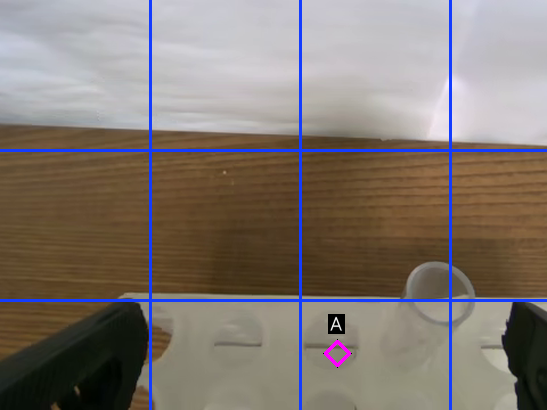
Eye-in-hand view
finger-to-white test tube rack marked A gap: 3 centimeters
